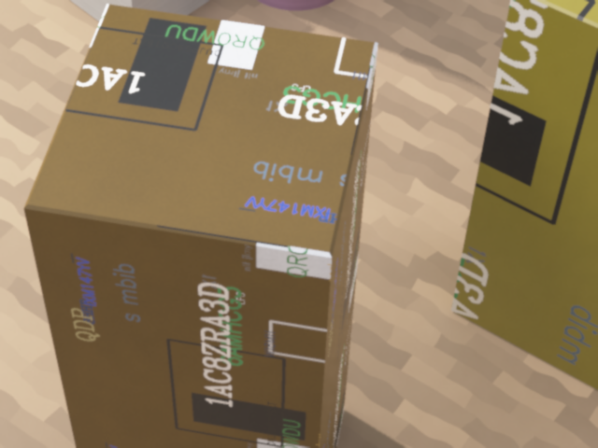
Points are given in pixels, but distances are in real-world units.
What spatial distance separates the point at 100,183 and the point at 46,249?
23 millimetres

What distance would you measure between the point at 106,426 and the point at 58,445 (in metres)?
0.105

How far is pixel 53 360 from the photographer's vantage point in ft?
1.687

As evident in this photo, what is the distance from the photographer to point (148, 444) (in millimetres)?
398

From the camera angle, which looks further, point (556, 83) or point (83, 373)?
point (556, 83)

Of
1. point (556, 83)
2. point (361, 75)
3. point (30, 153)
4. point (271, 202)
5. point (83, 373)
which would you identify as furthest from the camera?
point (30, 153)

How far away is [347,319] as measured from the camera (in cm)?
42.2

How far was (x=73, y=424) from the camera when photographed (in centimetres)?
39.7

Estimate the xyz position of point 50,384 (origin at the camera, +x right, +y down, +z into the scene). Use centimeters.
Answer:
(-9.4, 6.1, 50.8)

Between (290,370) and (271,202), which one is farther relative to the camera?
(290,370)

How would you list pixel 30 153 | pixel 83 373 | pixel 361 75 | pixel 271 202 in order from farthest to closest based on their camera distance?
pixel 30 153
pixel 83 373
pixel 361 75
pixel 271 202

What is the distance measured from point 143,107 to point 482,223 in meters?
0.182

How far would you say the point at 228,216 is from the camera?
31.7 cm

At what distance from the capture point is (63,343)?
363 millimetres

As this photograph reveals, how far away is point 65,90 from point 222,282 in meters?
0.300

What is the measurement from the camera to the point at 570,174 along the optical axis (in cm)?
44.0

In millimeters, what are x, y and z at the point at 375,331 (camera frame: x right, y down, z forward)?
(30, 42, 526)

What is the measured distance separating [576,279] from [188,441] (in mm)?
160

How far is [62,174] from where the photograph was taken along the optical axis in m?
0.324

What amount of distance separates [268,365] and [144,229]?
5.8 centimetres

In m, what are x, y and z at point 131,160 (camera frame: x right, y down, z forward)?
(-0.041, -0.016, 0.328)

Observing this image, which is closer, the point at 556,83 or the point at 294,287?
the point at 294,287

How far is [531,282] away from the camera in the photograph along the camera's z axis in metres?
0.490
